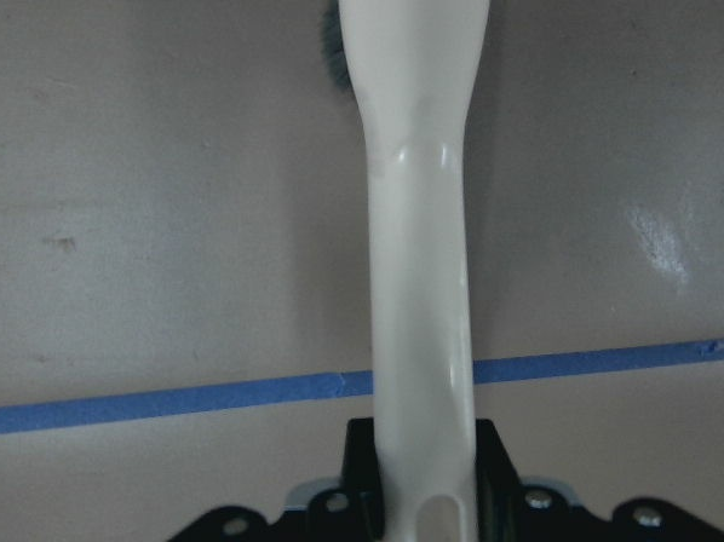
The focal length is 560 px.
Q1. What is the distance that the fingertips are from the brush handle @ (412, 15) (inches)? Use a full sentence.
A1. Measured from the fingertips, the brush handle @ (412, 15) is 4.6 inches away.

